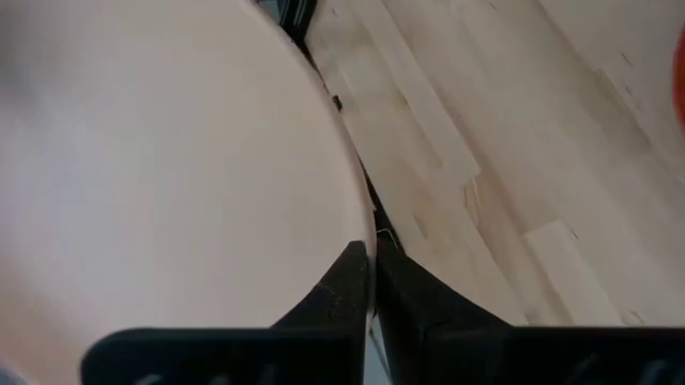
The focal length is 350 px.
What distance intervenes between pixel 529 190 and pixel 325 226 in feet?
0.975

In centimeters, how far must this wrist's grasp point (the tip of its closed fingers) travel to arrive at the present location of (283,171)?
4.1

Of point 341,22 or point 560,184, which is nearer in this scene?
point 560,184

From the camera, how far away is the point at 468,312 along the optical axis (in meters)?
0.063

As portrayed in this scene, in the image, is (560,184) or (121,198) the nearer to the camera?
(121,198)

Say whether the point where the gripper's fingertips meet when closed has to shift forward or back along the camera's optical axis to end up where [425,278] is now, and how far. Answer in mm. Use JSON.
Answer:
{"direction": "back", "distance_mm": 31}

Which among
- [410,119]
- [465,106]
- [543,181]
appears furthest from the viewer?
[410,119]

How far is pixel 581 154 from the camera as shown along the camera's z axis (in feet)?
0.970

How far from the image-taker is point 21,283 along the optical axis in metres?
0.154

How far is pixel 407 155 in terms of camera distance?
487 mm

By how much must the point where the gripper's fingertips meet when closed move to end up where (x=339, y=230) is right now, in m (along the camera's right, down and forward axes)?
(-0.012, -0.007, 0.004)

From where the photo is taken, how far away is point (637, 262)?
0.276m

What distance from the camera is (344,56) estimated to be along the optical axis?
57.7 cm

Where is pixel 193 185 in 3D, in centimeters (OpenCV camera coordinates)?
(-5.7, -0.3, 13.3)

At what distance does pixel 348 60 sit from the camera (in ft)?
1.858

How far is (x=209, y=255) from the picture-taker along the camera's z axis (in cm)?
13.8

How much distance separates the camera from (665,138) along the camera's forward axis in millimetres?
247

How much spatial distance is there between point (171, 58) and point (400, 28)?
39.7cm

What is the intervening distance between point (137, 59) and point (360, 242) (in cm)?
10.2

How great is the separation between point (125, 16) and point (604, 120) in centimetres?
32.5

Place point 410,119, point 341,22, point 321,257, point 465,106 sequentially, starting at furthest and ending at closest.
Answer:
point 341,22 → point 410,119 → point 465,106 → point 321,257

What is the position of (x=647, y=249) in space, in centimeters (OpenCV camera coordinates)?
(23.7, 4.3, 26.9)

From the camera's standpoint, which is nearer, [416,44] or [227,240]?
[227,240]

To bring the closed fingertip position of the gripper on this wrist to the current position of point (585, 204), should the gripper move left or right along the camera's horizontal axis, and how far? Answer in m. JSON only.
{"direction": "right", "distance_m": 0.201}

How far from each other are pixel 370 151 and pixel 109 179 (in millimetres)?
444

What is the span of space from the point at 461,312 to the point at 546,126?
314 millimetres

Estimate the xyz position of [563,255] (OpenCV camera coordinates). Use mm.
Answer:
(207, 57, 324)
